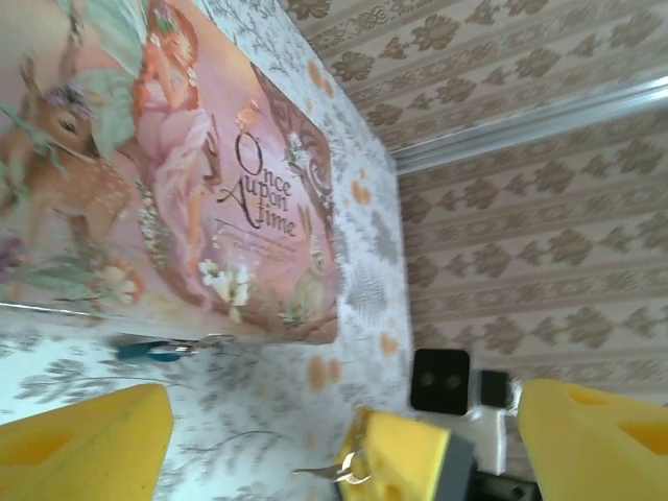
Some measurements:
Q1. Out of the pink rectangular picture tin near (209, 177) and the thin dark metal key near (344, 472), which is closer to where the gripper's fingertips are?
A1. the thin dark metal key

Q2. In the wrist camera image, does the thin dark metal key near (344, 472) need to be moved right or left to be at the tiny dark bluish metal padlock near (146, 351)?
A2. left

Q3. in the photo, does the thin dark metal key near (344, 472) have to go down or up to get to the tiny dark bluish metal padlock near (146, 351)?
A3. up

